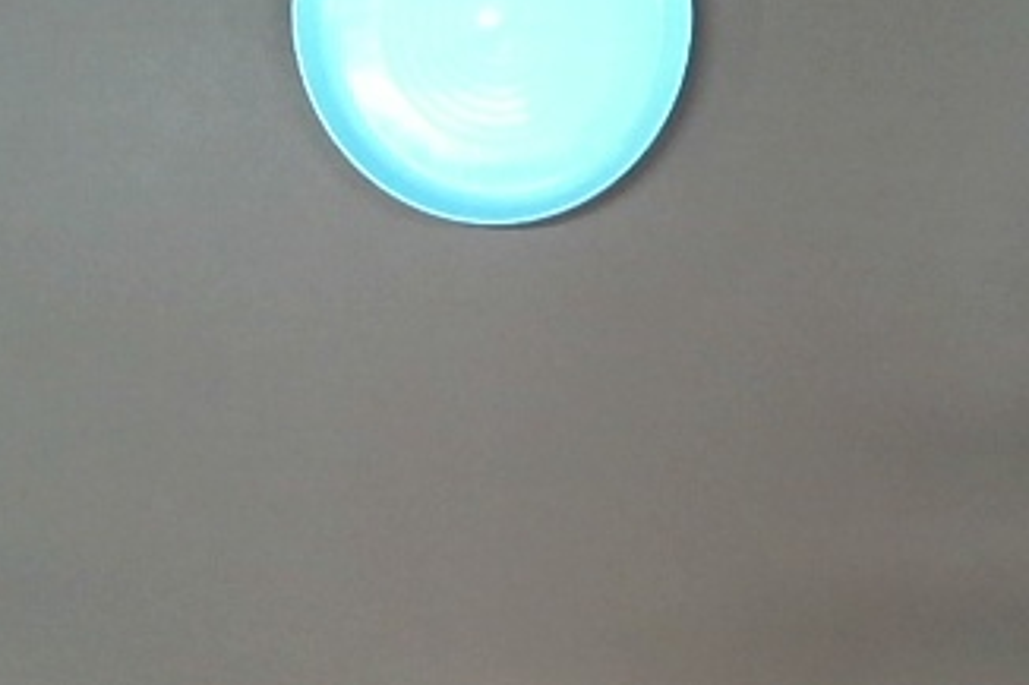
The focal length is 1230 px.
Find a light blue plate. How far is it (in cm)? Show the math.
Location: (493, 4)
Edge pixels: (291, 12), (689, 12)
Apparent size = 689 - 291 = 398 px
True size ≈ 18.4 cm
Depth = focal length * true size / apparent size = 1230 * 18.4 / 398 = 56.9 cm
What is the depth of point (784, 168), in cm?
59.0
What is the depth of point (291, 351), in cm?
61.7
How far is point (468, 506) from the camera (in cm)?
63.1
